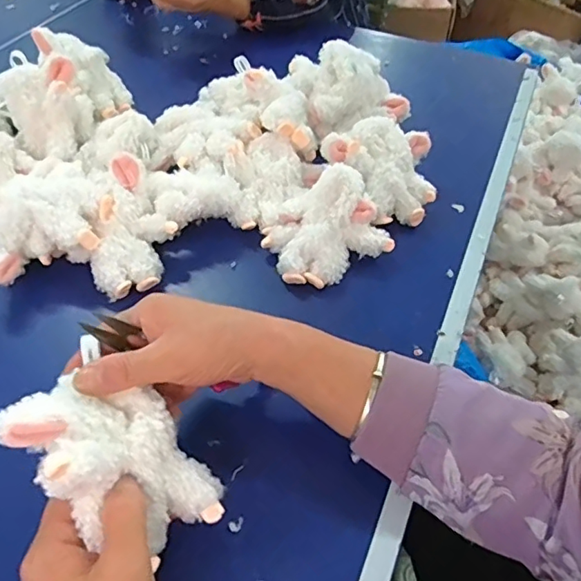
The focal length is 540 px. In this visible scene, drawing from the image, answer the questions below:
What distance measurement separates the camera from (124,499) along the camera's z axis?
31.3 centimetres

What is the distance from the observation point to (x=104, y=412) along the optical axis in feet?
1.102

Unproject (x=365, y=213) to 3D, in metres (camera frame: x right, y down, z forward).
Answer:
(0.073, -0.076, 0.520)

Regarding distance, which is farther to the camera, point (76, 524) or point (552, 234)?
point (552, 234)

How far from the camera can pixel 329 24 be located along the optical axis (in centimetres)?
84.9

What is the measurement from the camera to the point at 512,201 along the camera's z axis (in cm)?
105.4

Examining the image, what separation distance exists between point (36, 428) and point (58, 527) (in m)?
0.058

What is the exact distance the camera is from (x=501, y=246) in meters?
1.037

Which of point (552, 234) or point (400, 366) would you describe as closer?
point (400, 366)

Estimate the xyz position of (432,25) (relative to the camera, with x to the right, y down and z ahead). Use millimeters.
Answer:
(403, -749, 1468)

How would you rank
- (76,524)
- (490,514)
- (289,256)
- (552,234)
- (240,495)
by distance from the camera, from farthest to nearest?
(552,234) > (289,256) > (240,495) > (490,514) > (76,524)

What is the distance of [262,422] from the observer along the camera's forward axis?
43.8cm

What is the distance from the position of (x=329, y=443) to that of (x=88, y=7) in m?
0.825

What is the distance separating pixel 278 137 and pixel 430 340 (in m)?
0.270

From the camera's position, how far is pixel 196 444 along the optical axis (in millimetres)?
417

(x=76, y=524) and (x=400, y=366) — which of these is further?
(x=400, y=366)

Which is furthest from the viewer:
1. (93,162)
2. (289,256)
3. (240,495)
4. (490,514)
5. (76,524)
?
(93,162)

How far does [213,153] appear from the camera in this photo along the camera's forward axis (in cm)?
57.9

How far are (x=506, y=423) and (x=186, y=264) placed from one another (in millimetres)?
329

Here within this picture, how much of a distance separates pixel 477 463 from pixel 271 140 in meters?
0.387

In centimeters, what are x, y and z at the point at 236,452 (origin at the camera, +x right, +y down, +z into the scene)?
(-4.1, 12.4, 42.1)

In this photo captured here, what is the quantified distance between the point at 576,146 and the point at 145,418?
101.6cm

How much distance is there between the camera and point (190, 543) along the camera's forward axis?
37.4 centimetres
